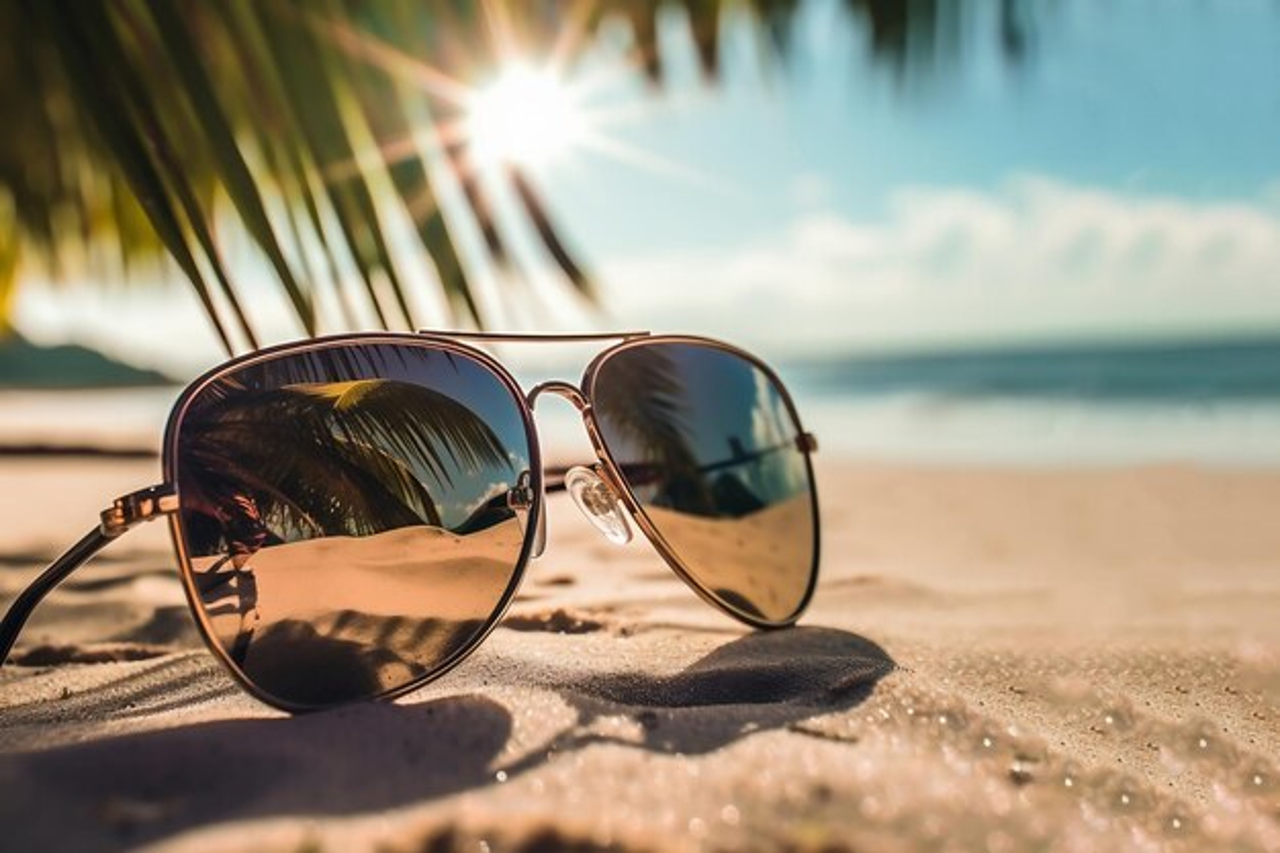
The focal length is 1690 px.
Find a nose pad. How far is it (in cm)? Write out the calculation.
Location: (524, 508)
Endpoints: (520, 473), (540, 555)
Apparent size = sqrt((540 - 520)^2 + (555 - 473)^2) = 84 px
Physical size: about 1.3 cm
Distance from the camera = focal length * physical size / apparent size = 1690 * 1.3 / 84 = 26.2 cm
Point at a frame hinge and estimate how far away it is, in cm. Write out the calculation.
Location: (138, 508)
Endpoints: (101, 526), (176, 491)
Apparent size = sqrt((176 - 101)^2 + (526 - 491)^2) = 83 px
Physical size: about 1.1 cm
Distance from the camera = focal length * physical size / apparent size = 1690 * 1.1 / 83 = 22.4 cm
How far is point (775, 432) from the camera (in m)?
0.334
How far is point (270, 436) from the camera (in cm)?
24.1
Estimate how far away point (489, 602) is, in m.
0.263
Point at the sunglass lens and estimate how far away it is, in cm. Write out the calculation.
Location: (352, 516)
Endpoints: (234, 663), (475, 361)
Apparent size = sqrt((475 - 234)^2 + (663 - 361)^2) = 386 px
Physical size: about 5.6 cm
Distance from the camera = focal length * physical size / apparent size = 1690 * 5.6 / 386 = 24.5 cm
